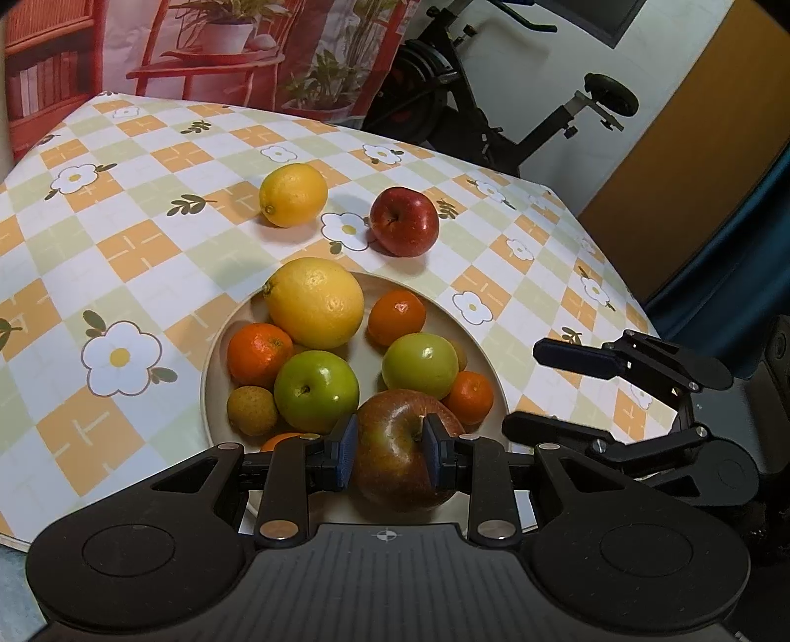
Question: What distance separates the exercise bike from the camera?
Answer: 126.3 cm

Question: How wide does the hand have to open to take the lemon located at <314, 297>?
Answer: 6.0 cm

Question: How far does the lemon located at <314, 297> lie from the point of view of this shot?
Answer: 20.3 cm

